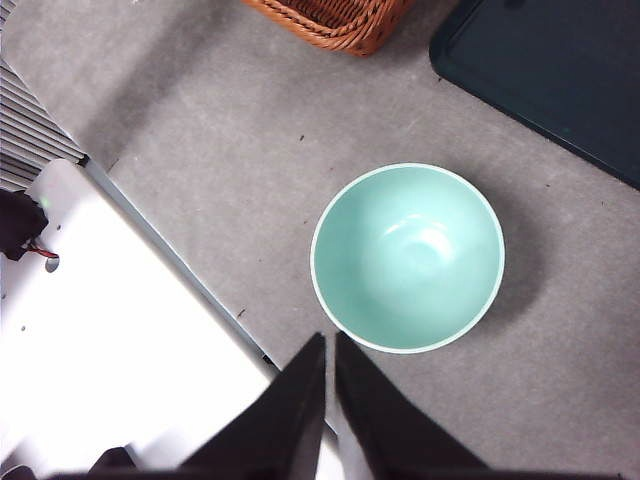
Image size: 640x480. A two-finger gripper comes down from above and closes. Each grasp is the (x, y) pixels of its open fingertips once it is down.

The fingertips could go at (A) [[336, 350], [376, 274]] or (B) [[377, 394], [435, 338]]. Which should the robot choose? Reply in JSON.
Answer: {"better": "A", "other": "finger_hits_object"}

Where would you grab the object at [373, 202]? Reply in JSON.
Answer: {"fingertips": [[333, 334], [388, 284]]}

